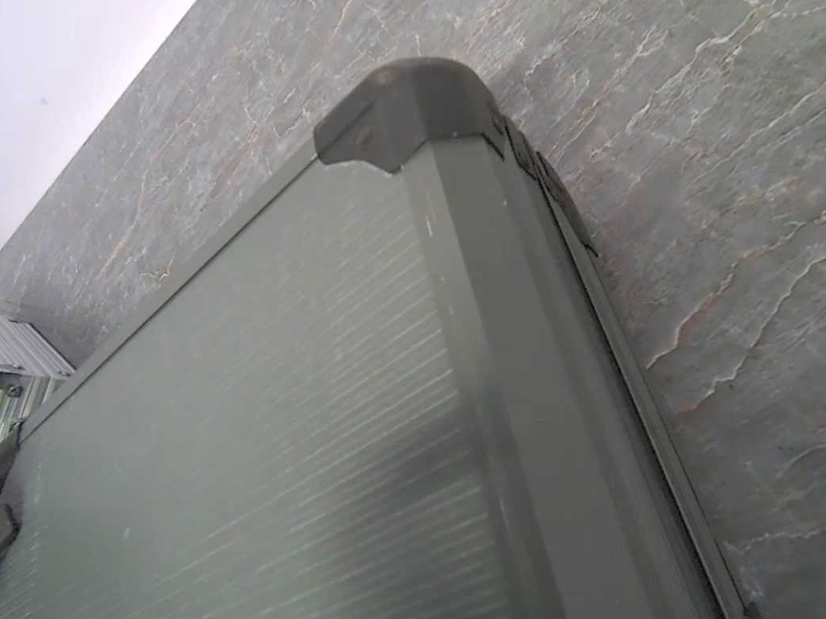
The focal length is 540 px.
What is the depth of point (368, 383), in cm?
13.0
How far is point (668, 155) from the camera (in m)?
0.21
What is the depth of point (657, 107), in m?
0.22
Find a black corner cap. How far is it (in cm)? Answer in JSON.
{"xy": [422, 99], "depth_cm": 14.4}
